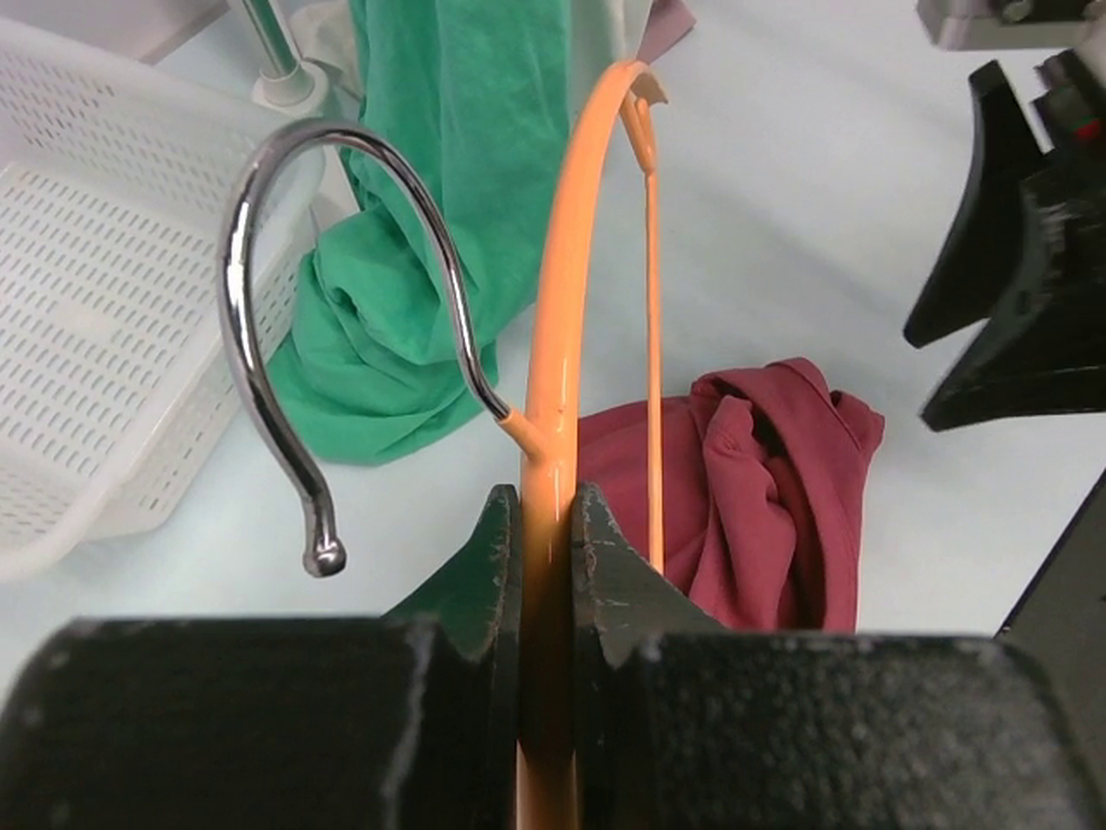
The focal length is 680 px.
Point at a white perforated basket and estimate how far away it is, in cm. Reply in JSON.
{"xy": [121, 154], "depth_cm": 45.6}
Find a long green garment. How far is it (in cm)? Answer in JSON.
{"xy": [467, 76], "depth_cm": 25.5}
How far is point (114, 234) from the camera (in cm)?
47.4
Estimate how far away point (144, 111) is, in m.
0.409
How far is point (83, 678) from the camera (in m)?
0.033
